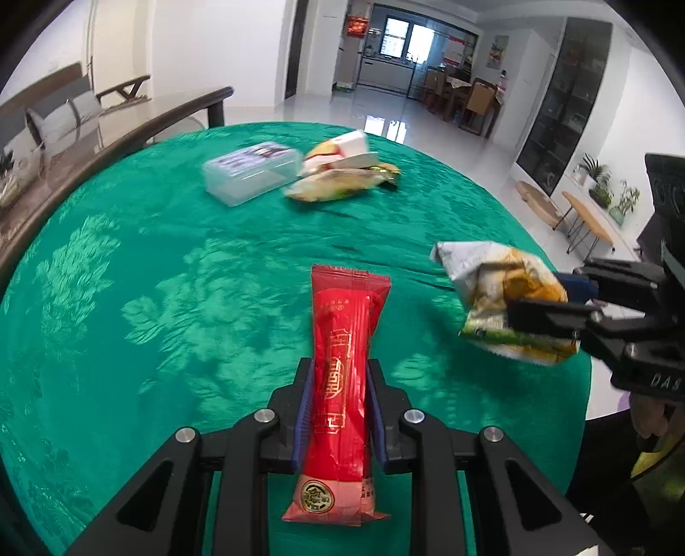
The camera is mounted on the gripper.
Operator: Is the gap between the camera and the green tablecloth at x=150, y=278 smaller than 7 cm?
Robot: No.
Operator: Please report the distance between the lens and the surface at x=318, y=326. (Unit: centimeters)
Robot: Its depth is about 11.5 cm.
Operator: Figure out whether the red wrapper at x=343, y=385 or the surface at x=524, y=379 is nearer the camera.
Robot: The closer one is the red wrapper at x=343, y=385.
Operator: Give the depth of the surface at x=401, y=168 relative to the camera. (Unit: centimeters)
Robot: Roughly 32.0 cm.
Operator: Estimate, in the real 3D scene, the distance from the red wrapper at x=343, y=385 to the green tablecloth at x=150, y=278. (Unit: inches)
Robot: About 6.2 in, straight-line.
